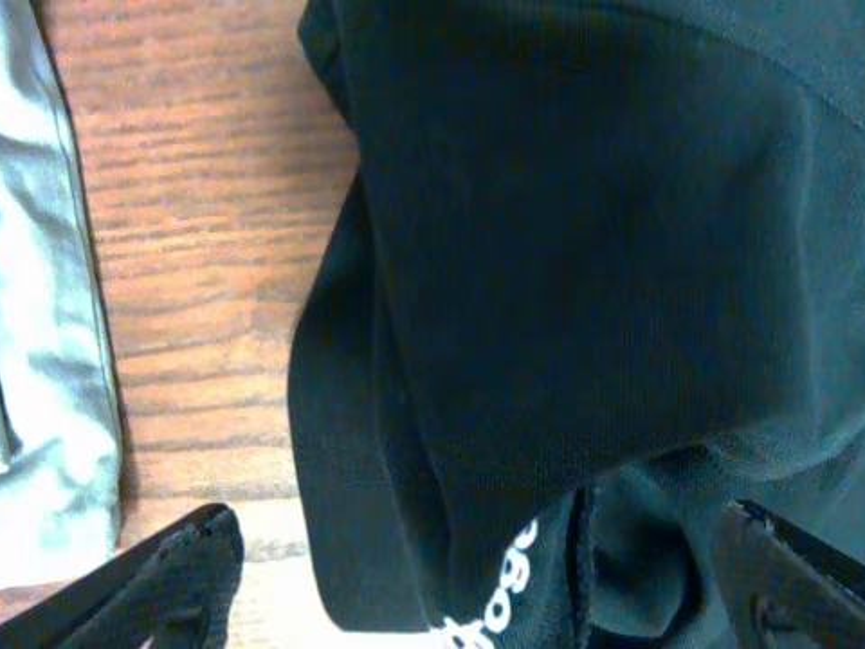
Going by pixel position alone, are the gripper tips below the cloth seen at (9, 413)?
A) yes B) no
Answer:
A
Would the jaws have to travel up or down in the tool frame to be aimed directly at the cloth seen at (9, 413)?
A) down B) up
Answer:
A
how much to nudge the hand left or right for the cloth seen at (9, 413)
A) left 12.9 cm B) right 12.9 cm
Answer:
A
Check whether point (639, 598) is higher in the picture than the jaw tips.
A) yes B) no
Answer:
B
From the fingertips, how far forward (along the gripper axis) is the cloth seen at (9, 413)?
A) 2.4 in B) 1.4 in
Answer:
A
